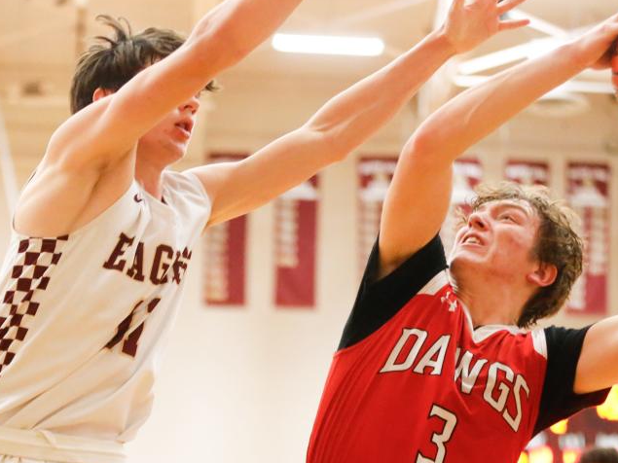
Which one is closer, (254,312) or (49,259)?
(49,259)

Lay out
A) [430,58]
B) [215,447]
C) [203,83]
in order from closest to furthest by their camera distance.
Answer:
1. [203,83]
2. [430,58]
3. [215,447]

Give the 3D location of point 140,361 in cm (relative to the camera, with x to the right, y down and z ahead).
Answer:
(-45, 35, 306)

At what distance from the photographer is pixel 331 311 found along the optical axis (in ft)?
45.7

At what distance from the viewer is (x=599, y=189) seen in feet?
44.9

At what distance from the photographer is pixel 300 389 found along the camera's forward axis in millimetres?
13718

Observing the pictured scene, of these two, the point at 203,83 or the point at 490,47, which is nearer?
the point at 203,83

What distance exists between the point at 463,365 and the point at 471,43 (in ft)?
3.01

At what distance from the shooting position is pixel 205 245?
13757 mm

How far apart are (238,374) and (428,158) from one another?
1079 cm

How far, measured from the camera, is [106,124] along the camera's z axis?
9.26ft

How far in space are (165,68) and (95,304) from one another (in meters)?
0.63

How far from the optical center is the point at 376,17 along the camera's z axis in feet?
44.3

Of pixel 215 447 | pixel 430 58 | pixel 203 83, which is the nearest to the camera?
pixel 203 83

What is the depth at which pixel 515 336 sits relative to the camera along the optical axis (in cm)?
338

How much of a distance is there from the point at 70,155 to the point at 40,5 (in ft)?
35.9

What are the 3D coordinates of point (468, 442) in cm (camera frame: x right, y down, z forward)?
(43, 57, 312)

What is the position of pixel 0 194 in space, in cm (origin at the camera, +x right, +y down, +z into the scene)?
(-377, -46, 1410)

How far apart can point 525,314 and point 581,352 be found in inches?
14.4

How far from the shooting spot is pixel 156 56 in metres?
3.29

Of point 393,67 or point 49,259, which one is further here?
point 393,67

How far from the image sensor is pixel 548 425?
11.2ft

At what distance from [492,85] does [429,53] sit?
27 cm
